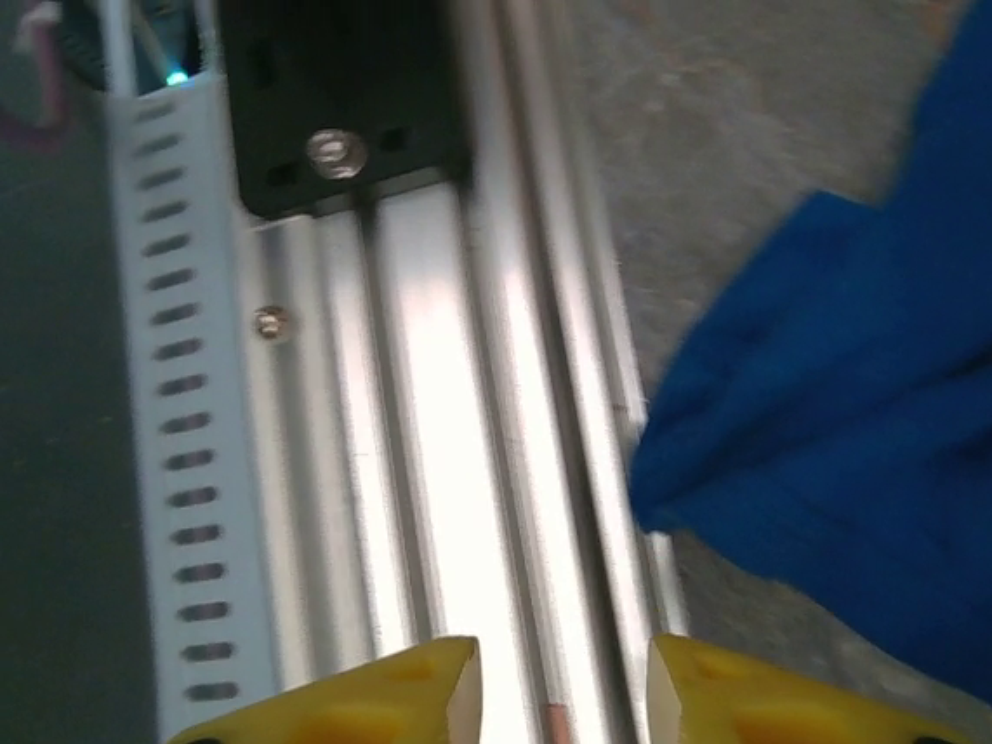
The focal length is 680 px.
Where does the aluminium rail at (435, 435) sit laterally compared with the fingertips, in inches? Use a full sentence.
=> Seen from the wrist camera, the aluminium rail at (435, 435) is offset from the fingertips by 1.3 in to the left.
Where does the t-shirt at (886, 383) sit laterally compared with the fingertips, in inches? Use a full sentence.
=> Seen from the wrist camera, the t-shirt at (886, 383) is offset from the fingertips by 2.8 in to the right.
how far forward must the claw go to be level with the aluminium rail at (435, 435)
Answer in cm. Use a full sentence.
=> The aluminium rail at (435, 435) lies ahead of the gripper tips, along the gripper axis, by 8.9 cm.
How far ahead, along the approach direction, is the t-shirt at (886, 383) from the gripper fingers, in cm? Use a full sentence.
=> The t-shirt at (886, 383) lies ahead of the gripper tips, along the gripper axis, by 6.7 cm.
